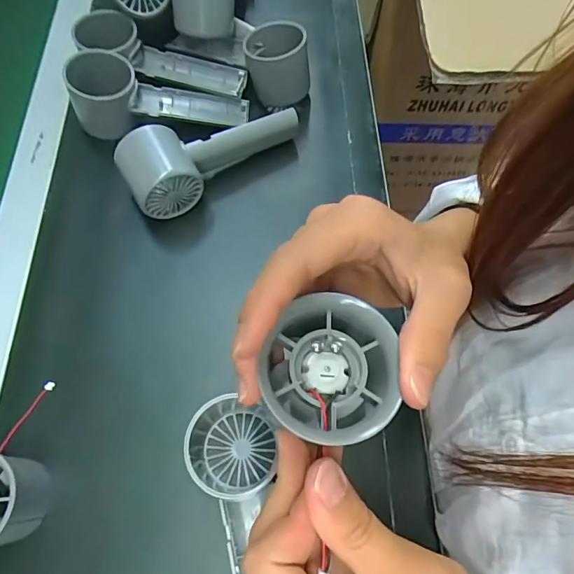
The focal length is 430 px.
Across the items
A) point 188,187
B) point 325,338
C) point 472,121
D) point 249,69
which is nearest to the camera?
point 325,338

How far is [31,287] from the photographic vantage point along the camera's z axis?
1.121 ft

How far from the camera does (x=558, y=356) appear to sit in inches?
6.91

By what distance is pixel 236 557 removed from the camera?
0.799ft

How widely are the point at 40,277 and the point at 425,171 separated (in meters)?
0.550

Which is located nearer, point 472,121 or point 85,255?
point 85,255

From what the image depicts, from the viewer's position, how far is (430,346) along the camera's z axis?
0.158 meters

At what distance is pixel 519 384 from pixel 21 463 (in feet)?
0.996

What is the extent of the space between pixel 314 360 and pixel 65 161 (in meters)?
0.329

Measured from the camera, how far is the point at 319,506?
0.482 ft

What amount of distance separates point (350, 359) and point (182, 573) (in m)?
0.219

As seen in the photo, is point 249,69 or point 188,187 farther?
point 249,69

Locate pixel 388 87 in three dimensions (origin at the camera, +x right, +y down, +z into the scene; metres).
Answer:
(0.121, -0.237, 0.508)

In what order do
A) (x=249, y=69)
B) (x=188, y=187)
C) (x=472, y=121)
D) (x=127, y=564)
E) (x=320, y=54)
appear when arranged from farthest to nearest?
(x=472, y=121), (x=320, y=54), (x=249, y=69), (x=188, y=187), (x=127, y=564)

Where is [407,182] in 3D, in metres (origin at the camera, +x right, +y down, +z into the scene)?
(0.195, -0.169, 0.692)

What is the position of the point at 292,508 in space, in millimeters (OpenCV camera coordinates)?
(2, 82, 159)

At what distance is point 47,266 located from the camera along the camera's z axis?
0.351m

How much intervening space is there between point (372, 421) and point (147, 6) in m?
0.429

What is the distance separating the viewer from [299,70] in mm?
390

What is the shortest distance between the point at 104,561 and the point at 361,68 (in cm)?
48.7

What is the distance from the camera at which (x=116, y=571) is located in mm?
279

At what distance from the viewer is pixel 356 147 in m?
0.402

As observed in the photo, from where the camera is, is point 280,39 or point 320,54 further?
point 320,54
